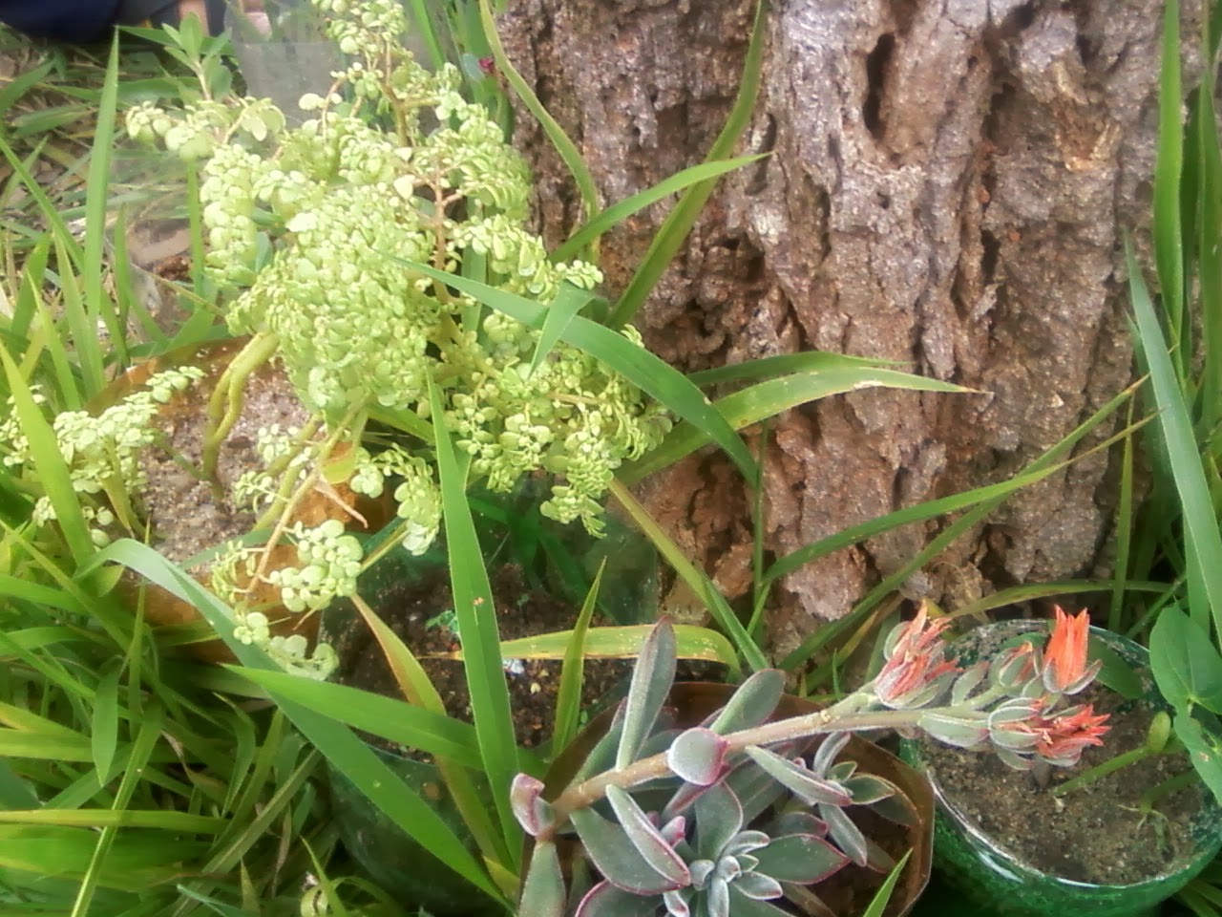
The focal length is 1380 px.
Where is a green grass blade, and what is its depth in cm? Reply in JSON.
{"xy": [476, 632], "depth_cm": 48.6}
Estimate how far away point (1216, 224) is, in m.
0.555
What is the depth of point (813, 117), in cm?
50.9
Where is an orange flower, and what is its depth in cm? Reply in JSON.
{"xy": [1050, 735], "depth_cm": 41.8}
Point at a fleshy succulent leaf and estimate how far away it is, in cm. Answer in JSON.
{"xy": [646, 691], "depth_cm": 45.2}
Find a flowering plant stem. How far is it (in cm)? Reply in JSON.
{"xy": [776, 735], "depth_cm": 43.0}
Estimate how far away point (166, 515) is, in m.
0.661
